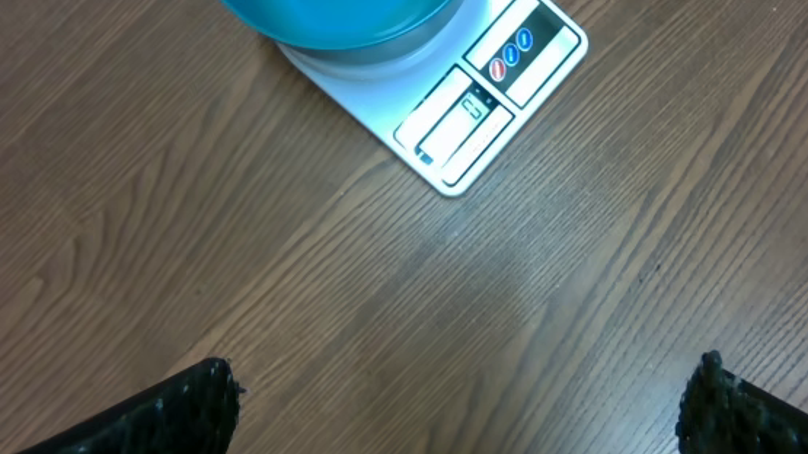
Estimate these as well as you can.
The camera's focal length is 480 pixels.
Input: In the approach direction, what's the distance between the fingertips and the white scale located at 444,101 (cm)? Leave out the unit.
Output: 25.6
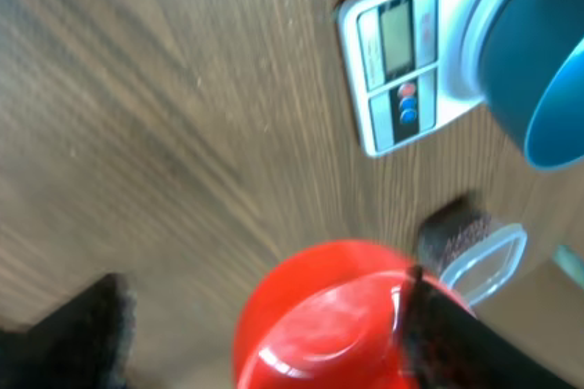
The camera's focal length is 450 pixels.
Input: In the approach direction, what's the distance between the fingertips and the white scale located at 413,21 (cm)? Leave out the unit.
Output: 21.8
